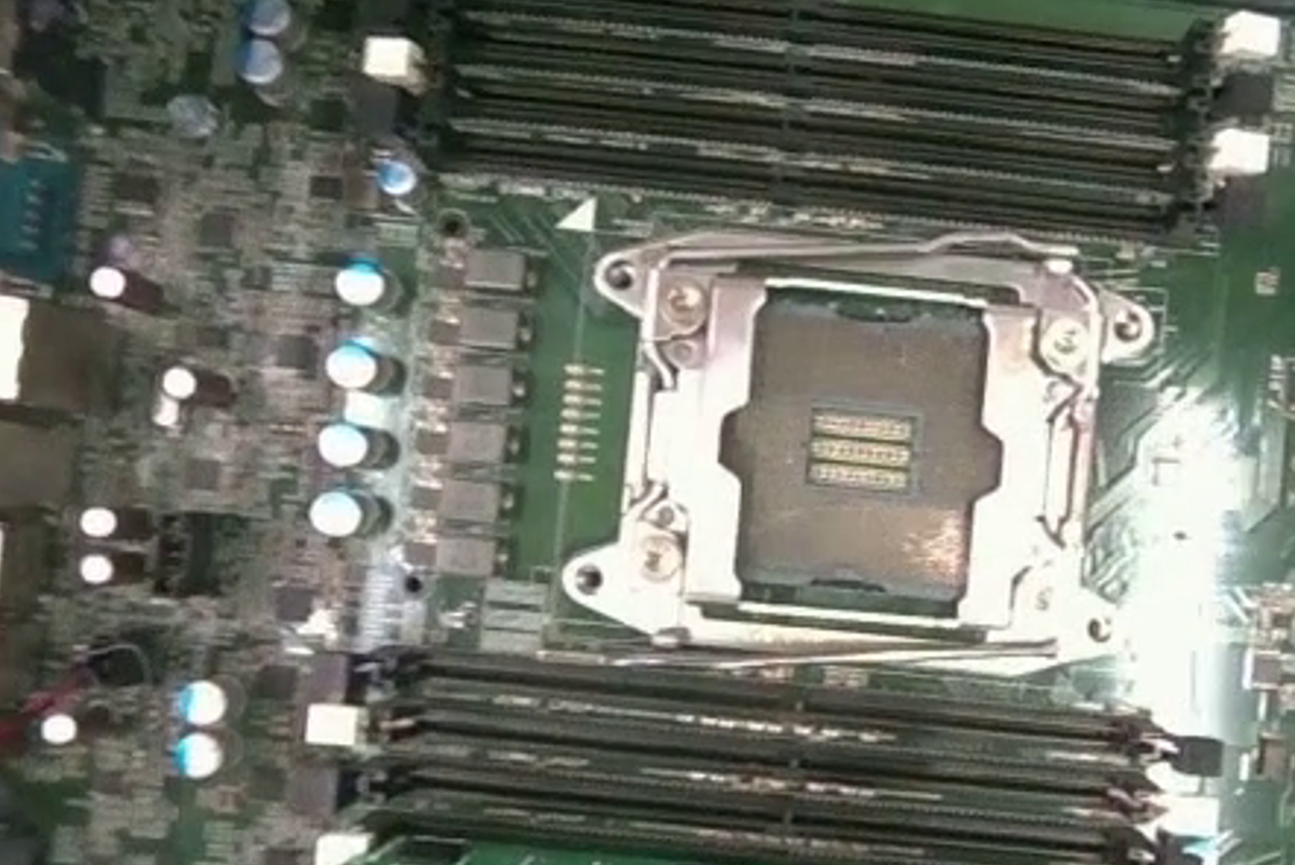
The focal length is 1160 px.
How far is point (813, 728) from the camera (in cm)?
21.1
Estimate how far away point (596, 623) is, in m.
0.21
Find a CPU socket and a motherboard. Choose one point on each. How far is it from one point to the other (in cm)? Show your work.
CPU socket: at (859, 458), depth ~ 21.0 cm
Motherboard: at (672, 450), depth ~ 20.7 cm
Offset in the image plane ~ 3.4 cm
Depth offset = 21.0 - 20.7 = 0.3 cm
Distance = sqrt(offset in the image plane**2 + depth offset**2) = sqrt(3.4**2 + 0.3**2) = 3.4 cm
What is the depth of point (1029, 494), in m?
0.21
